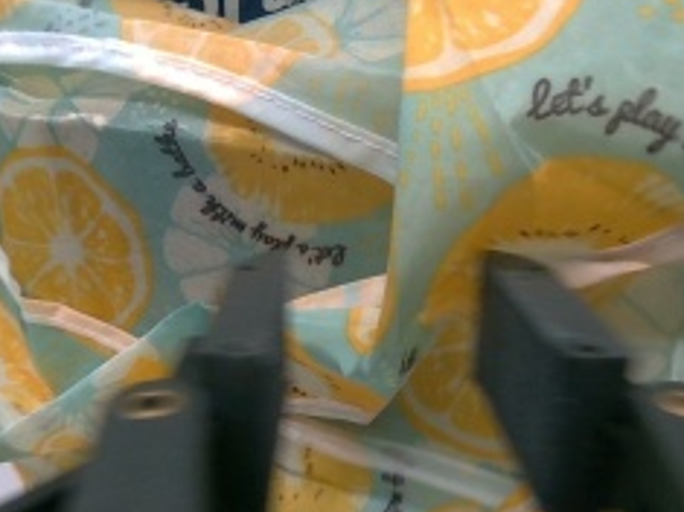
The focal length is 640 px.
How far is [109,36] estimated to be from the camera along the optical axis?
142 millimetres

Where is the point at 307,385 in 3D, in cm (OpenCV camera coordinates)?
(-0.6, 2.3, 11.3)

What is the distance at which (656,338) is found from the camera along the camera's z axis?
0.10 meters

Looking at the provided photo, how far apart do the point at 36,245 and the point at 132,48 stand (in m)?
0.06

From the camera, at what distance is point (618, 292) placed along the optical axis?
0.10m

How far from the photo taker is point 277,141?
0.13m

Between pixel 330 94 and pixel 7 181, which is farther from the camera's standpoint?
pixel 7 181

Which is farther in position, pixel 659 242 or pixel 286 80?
pixel 286 80

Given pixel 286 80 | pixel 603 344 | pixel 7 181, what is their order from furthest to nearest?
pixel 7 181
pixel 286 80
pixel 603 344

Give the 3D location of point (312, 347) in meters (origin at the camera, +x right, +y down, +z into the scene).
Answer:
(-0.005, 0.015, 0.101)

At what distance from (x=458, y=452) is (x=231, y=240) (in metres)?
0.07

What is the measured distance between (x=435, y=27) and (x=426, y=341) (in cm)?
5.3

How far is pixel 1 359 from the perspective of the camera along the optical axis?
0.18 m

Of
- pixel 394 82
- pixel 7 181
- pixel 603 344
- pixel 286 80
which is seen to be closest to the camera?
pixel 603 344

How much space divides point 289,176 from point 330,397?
1.82 inches

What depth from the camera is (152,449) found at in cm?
6.2

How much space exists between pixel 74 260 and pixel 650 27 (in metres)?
0.14

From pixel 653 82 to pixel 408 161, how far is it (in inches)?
1.26

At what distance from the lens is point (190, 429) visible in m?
0.07

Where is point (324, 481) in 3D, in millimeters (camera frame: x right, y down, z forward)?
(-4, 55, 154)

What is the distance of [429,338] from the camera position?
0.11 metres

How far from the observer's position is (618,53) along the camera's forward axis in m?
0.08

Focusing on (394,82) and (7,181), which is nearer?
(394,82)
